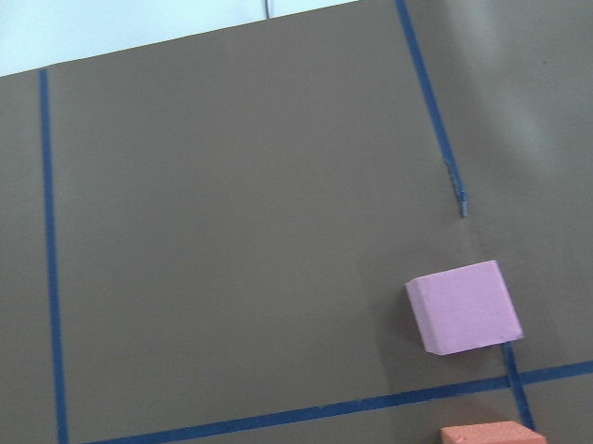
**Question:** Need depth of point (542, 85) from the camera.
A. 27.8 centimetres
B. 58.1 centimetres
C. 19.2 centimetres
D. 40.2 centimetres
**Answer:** D

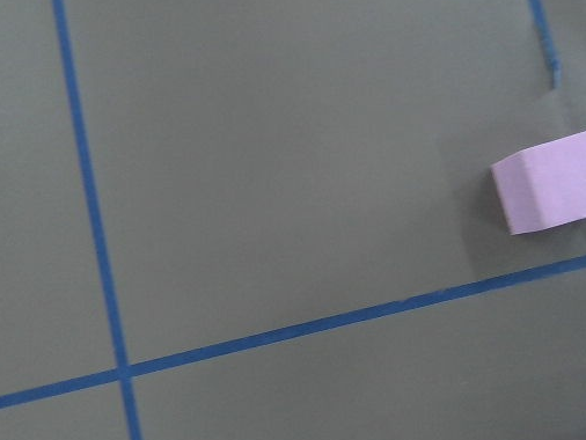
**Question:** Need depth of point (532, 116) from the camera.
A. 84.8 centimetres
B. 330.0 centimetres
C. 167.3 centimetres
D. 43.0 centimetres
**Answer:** D

